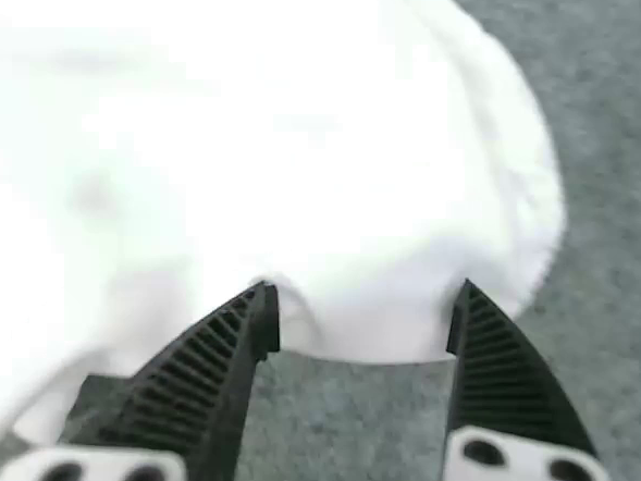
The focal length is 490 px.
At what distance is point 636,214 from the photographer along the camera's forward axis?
0.533ft

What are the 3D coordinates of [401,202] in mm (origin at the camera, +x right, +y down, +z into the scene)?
(23, -11, 143)

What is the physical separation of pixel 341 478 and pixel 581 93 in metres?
0.155

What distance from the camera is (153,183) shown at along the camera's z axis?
14.1cm

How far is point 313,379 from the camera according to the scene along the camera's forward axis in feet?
0.570

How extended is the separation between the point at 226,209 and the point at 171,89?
0.122ft

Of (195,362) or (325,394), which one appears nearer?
(195,362)

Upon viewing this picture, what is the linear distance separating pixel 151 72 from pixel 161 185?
0.104 ft

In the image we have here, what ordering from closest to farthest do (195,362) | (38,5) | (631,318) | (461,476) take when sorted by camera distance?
(461,476) → (195,362) → (38,5) → (631,318)

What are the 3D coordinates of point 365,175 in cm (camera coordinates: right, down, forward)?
(1.3, -1.9, 14.3)

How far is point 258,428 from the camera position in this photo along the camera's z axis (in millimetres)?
177

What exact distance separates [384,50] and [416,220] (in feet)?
0.160

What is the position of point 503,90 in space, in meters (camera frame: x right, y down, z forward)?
(0.053, -0.043, 0.143)

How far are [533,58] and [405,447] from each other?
13.9cm

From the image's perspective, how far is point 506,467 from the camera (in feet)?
0.241

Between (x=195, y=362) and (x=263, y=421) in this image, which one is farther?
(x=263, y=421)

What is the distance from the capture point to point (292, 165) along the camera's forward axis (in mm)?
144

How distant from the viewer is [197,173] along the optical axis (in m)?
0.143

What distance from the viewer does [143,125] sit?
14.1 cm

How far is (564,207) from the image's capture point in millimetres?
160

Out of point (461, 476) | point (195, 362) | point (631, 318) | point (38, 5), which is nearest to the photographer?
point (461, 476)

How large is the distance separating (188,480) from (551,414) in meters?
0.060
